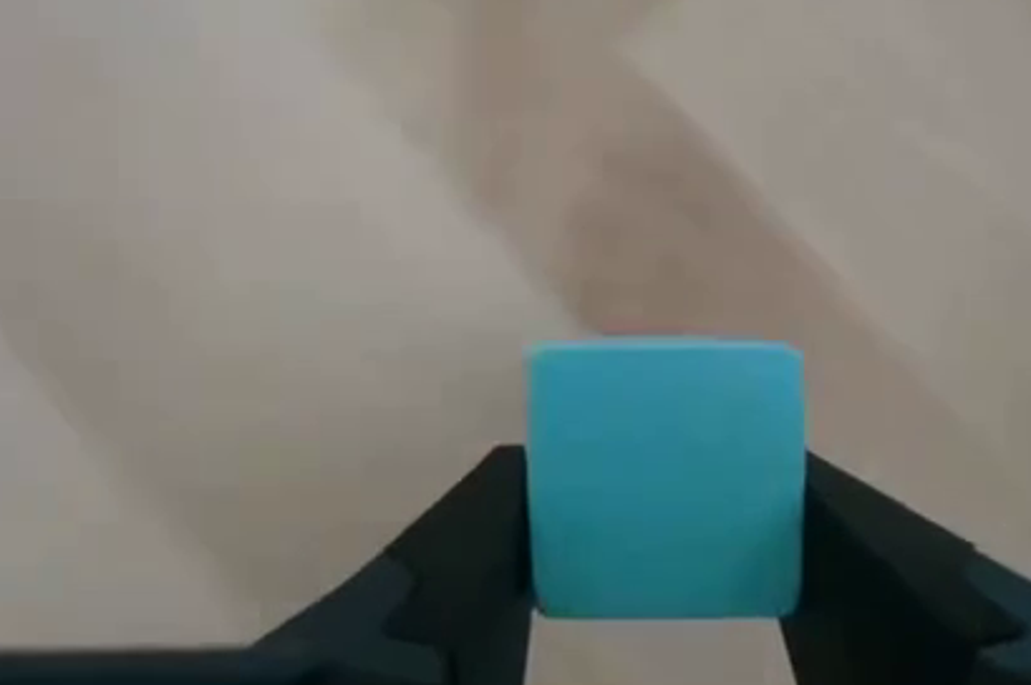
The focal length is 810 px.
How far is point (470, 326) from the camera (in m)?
0.170
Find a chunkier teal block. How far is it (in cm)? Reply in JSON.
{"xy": [666, 416], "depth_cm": 8.4}
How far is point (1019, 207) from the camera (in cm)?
17.8
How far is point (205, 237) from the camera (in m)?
0.167
